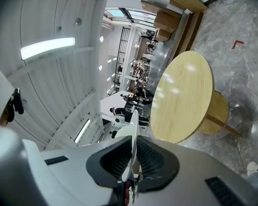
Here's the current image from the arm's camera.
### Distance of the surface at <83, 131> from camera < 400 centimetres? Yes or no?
yes

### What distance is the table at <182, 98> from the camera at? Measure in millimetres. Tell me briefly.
From the viewpoint of this photo, the table at <182, 98> is 284 millimetres away.

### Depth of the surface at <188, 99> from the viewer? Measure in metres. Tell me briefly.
From where the picture was taken, the surface at <188, 99> is about 0.24 metres away.

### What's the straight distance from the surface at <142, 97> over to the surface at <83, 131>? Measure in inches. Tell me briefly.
The distance from the surface at <142, 97> to the surface at <83, 131> is 111 inches.

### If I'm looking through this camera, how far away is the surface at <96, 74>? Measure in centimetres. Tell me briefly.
From the lens, the surface at <96, 74> is about 267 centimetres away.

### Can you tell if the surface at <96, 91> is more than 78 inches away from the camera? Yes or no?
yes

